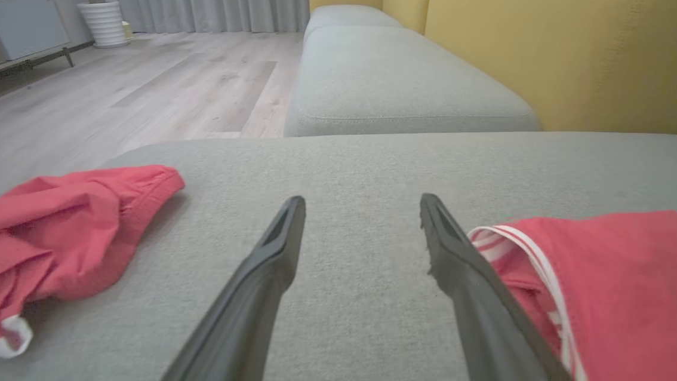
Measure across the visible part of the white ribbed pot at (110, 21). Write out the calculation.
Real size ≈ 28.3 cm
Opposite edges: (89, 27), (122, 19)
Size in the image = √((122 − 89)² + (27 − 19)²) = 34 px
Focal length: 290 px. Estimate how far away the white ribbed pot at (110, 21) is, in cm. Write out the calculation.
Distance from the camera = focal length × real size / size in the image = 290 × 28.3 / 34 = 241.4 cm
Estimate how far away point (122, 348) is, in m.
0.173
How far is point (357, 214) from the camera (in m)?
0.271
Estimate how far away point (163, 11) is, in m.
3.125
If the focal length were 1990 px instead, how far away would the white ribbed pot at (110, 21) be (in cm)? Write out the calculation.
Distance from the camera = focal length × real size / size in the image = 1990 × 28.3 / 34 = 1656.4 cm
